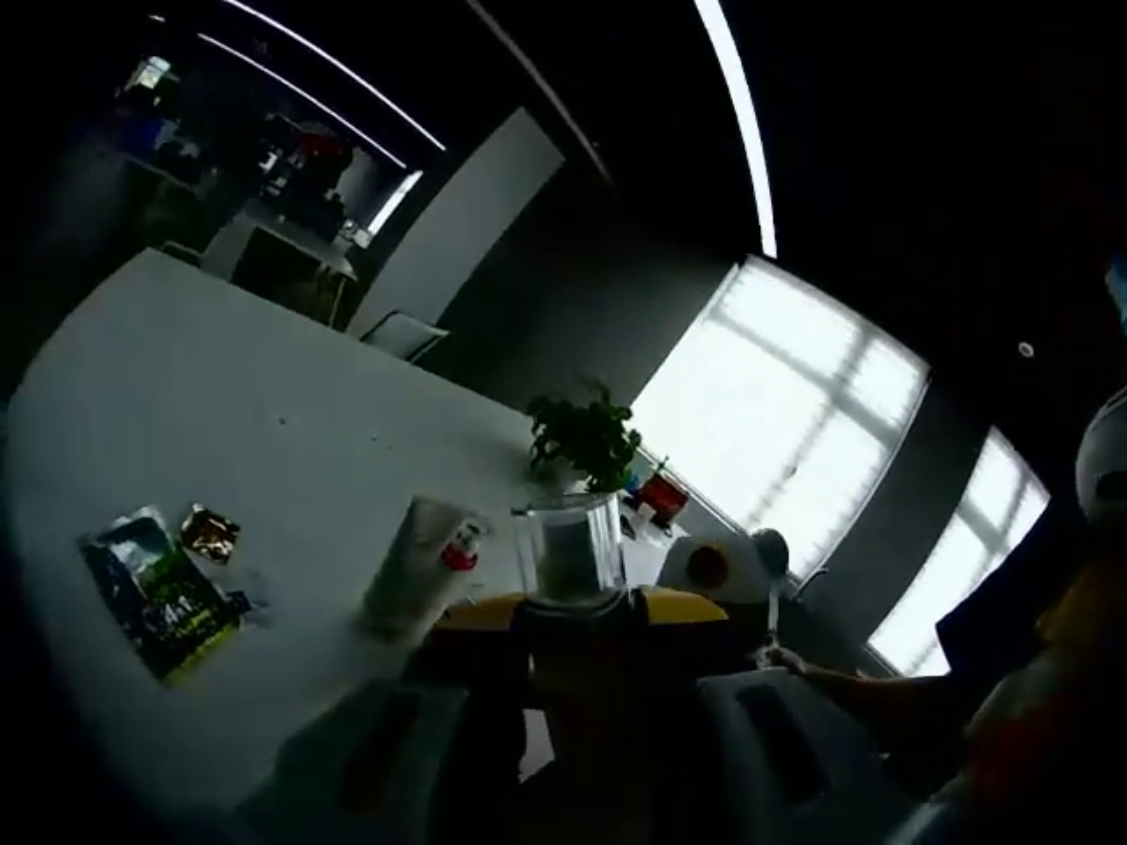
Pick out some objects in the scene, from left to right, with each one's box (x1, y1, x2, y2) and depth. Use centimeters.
- white chair: [361, 310, 449, 363]; 127.7 cm
- green potted plant: [528, 382, 641, 493]; 109.5 cm
- white chair: [657, 532, 771, 604]; 19.1 cm

